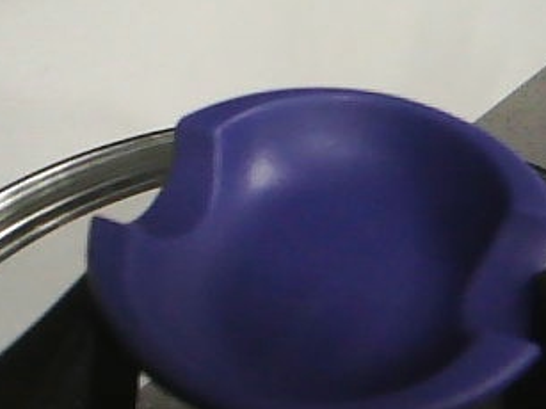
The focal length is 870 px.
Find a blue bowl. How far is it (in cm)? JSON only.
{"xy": [335, 256], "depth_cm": 12.1}
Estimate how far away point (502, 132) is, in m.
0.66
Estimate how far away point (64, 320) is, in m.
0.09
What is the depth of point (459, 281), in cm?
11.4
